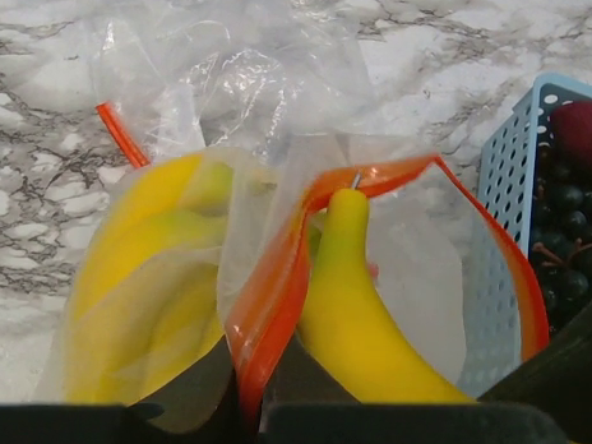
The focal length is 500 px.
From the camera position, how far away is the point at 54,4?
1.308 ft

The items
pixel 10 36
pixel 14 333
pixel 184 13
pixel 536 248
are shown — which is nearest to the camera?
pixel 14 333

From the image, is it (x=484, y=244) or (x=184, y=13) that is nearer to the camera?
(x=484, y=244)

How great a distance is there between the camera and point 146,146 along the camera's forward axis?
371 millimetres

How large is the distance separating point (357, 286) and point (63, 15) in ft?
1.206

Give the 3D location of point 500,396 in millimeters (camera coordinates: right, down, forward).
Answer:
(59, 51, 142)

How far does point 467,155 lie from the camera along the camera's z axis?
434 millimetres

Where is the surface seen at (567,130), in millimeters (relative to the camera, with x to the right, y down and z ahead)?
(196, -66, 368)

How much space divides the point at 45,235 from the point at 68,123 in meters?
0.087

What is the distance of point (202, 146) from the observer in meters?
0.382

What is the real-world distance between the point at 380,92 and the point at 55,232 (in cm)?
28.3

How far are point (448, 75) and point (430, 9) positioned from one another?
0.243 feet

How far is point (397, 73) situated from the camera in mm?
449

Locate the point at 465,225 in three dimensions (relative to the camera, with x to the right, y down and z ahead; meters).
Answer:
(0.137, 0.003, 0.408)

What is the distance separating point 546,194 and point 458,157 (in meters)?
0.084

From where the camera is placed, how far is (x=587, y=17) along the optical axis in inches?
20.98

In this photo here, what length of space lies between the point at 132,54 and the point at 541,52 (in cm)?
38.3

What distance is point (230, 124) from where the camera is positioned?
39.4 cm

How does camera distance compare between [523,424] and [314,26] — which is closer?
[523,424]

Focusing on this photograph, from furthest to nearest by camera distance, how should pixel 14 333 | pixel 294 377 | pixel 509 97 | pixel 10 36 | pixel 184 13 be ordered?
pixel 509 97
pixel 184 13
pixel 10 36
pixel 14 333
pixel 294 377

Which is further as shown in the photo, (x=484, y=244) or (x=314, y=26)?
(x=314, y=26)

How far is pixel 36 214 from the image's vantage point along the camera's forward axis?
33.6 cm

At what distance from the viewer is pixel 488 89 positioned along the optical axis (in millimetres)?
466
